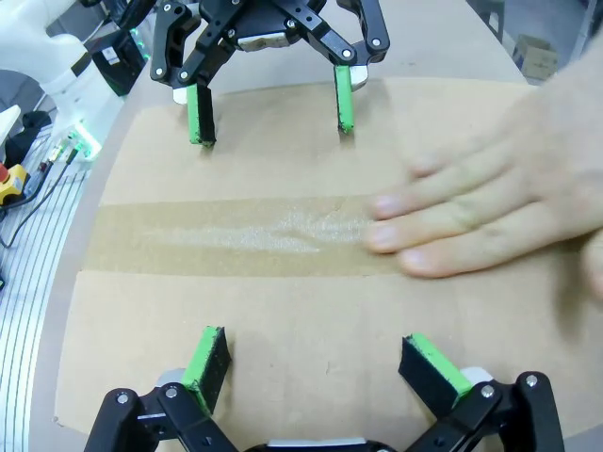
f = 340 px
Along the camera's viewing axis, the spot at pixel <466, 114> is 20.5cm out.
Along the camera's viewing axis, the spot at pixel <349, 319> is 15.5cm out.
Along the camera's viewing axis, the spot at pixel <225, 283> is 17.2cm out.
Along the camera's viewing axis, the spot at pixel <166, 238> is 19.0cm out.
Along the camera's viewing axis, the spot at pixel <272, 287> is 16.8cm out.
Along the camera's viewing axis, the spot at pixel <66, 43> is 42.1cm out.
